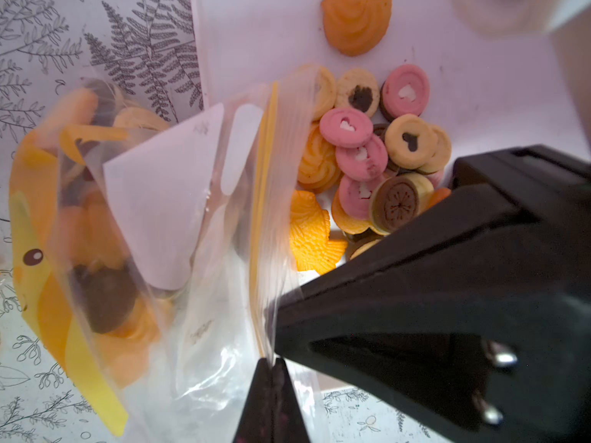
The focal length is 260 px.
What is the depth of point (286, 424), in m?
0.064
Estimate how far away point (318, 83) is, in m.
0.156
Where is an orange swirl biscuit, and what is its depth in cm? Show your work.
Pixel: (356, 7)
Edge pixels: (323, 18), (389, 18)
Apparent size = 389 - 323 = 66 px
Actual size ≈ 3.9 cm
Depth = focal length * actual size / apparent size = 260 * 3.9 / 66 = 15.4 cm
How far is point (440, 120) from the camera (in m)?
0.174
